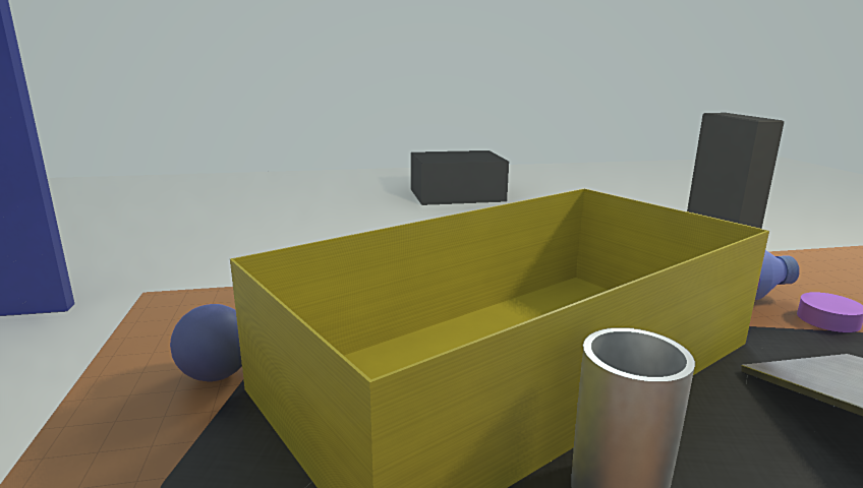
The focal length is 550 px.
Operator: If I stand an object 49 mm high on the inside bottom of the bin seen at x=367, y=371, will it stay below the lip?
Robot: yes
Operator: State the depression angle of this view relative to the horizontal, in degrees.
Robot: approx. 19 degrees
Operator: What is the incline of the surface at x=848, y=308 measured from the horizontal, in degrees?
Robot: approx. 0 degrees
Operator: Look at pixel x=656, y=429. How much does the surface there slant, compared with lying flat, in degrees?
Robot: approx. 89 degrees
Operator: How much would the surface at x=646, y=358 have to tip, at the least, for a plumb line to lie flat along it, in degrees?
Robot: approx. 0 degrees
